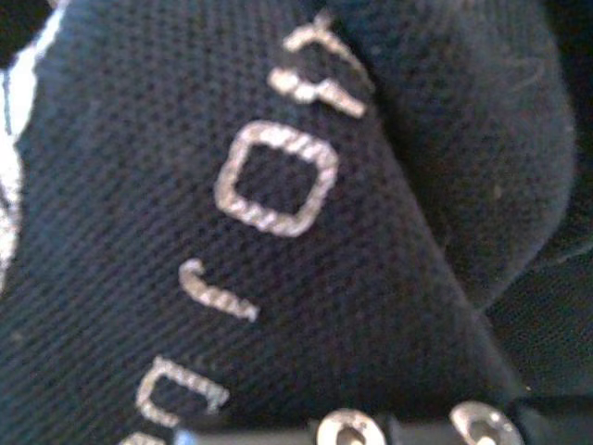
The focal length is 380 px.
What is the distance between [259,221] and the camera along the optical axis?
0.059m

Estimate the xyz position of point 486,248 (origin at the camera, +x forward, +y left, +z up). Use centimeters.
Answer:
(6.3, -3.2, -0.5)

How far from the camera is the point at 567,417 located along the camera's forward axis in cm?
6.3

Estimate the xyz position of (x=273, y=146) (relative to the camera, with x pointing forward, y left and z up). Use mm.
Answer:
(57, 4, 11)

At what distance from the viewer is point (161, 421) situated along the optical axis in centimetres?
6.3

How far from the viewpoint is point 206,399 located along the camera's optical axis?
62 millimetres

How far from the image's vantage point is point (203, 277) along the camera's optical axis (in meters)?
0.060

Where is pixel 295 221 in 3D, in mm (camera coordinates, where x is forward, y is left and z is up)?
(59, 0, 0)

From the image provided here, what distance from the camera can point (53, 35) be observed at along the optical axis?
66 millimetres

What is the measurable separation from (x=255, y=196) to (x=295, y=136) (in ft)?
0.036

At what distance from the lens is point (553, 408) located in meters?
0.062

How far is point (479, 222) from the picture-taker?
0.061 m

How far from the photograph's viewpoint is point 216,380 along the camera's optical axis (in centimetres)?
6.2
